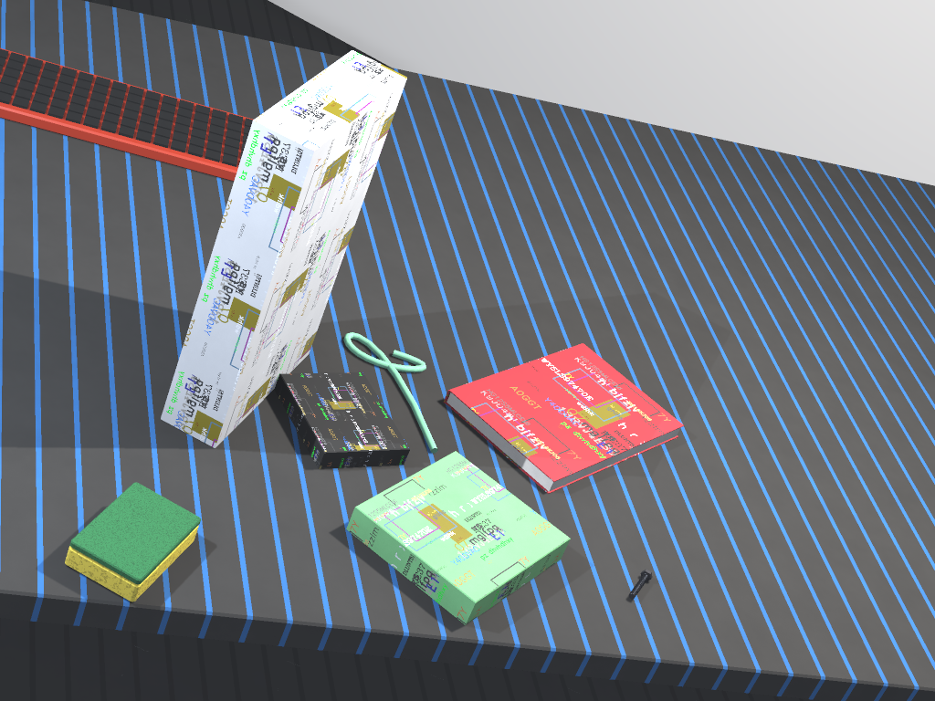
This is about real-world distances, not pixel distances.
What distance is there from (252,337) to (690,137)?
1.099 metres

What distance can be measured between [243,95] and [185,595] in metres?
0.866

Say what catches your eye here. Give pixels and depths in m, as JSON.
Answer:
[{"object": "keyboard", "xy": [120, 116], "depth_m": 2.005}, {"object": "sponge", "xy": [132, 541], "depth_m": 1.450}]

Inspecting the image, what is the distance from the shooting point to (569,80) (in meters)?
3.934

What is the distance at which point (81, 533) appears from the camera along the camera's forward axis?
1439 millimetres

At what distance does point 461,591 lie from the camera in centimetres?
153.3

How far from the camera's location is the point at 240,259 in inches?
60.00

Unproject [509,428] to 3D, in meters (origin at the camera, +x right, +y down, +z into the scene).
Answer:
(0.041, 0.075, 1.768)

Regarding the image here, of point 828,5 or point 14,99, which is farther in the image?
point 828,5

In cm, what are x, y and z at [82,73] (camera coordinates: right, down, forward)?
(-42.7, -30.8, 204.7)

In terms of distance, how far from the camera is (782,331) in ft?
7.029

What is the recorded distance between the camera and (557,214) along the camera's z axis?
2.192m

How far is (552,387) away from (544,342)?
105 mm

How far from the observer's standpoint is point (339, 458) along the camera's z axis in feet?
5.405

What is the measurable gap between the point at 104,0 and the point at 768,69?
1.398 metres

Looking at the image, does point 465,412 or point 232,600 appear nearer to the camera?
point 232,600

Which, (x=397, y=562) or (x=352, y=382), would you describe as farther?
(x=352, y=382)

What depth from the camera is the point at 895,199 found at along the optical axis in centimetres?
256.3
